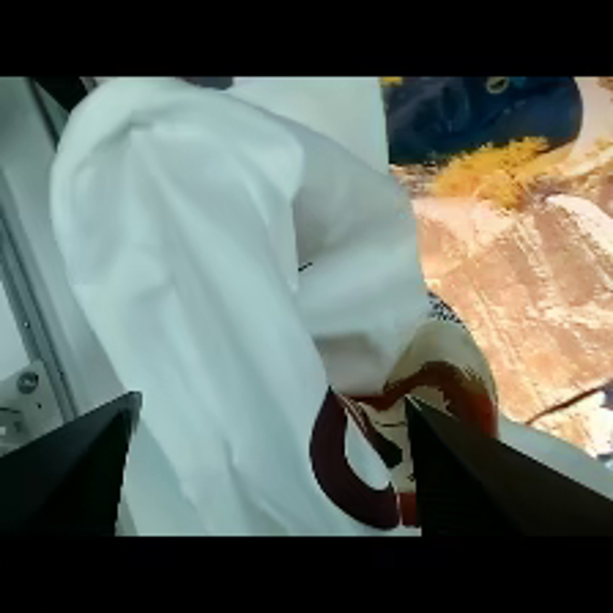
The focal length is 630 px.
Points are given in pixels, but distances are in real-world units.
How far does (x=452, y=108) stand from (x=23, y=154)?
1.430ft

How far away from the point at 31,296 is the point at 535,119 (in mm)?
485

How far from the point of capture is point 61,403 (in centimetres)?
57.7

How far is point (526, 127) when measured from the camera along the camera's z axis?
0.516 metres

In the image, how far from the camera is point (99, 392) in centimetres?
57.2

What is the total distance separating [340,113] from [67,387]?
361 mm

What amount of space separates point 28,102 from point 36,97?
0.42 inches

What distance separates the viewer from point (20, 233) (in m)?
0.641

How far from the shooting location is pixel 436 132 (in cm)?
53.7

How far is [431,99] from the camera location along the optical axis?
540 mm

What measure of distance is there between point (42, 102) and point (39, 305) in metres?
0.229

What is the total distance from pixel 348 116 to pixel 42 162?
1.041 ft

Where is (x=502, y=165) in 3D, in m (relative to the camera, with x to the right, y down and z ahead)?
(0.196, -0.145, 0.521)

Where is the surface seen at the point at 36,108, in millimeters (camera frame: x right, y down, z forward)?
(-245, -248, 671)

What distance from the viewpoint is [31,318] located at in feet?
2.000

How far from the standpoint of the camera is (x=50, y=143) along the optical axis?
0.654 m

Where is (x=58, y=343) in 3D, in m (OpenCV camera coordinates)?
(-0.198, 0.003, 0.599)

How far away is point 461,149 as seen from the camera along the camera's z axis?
20.81 inches
